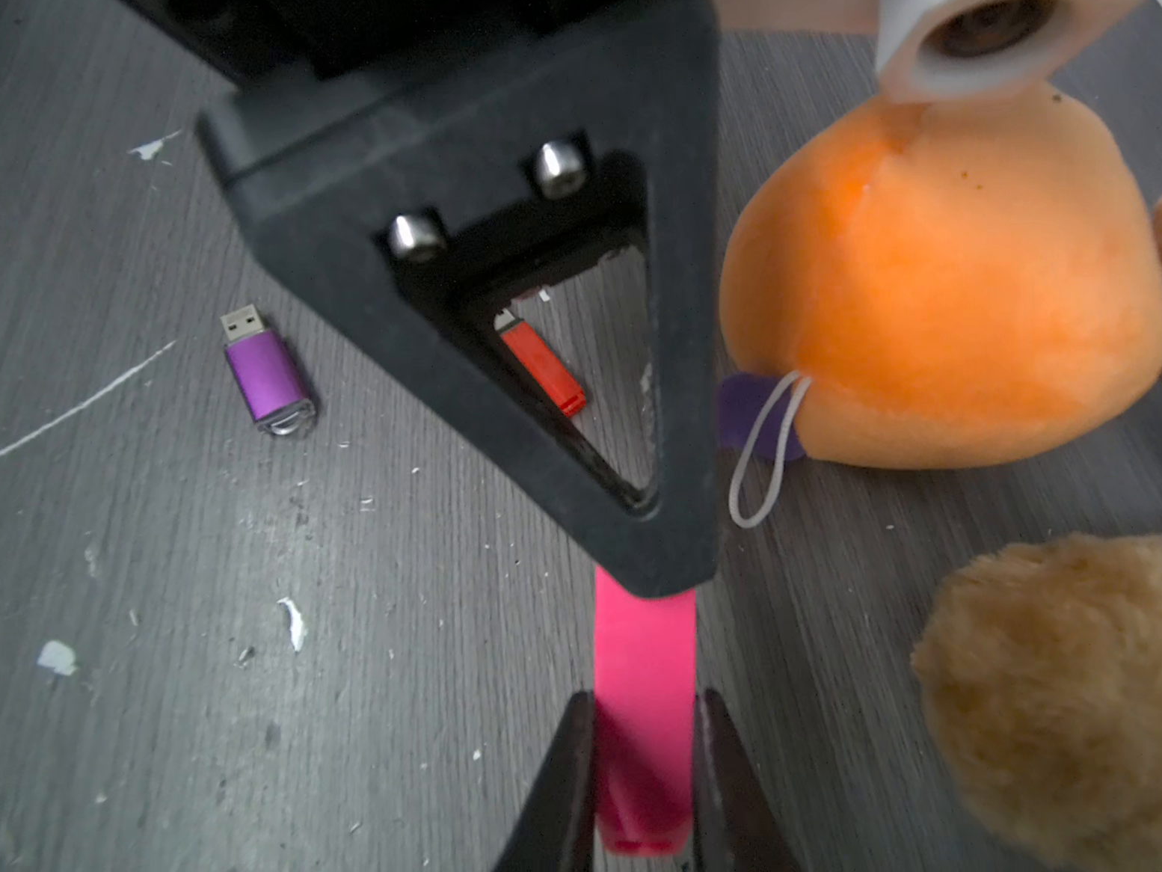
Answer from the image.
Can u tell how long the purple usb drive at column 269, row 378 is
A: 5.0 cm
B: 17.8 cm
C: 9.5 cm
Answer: A
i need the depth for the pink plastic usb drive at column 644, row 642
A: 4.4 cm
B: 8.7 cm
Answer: B
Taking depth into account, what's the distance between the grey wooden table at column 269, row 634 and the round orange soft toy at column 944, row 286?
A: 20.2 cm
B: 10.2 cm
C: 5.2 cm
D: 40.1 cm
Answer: A
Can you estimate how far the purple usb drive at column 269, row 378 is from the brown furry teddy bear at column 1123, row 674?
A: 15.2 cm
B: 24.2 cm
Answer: B
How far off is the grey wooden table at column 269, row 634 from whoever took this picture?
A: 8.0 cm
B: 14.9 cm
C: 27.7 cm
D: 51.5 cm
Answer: B
